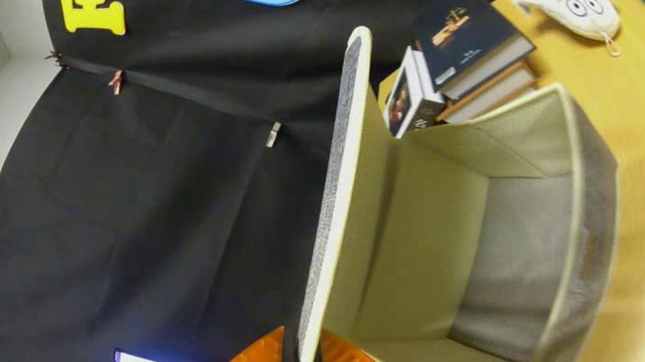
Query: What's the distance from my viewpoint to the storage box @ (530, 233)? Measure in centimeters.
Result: Close to 28.1 cm.
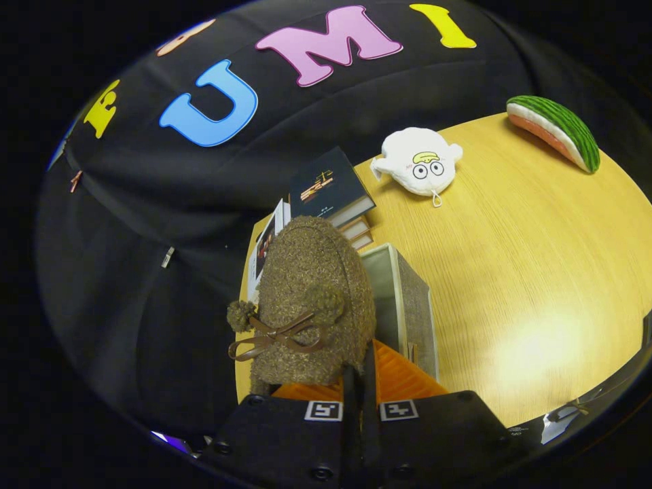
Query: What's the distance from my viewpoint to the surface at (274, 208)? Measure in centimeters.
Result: Close to 85.2 cm.
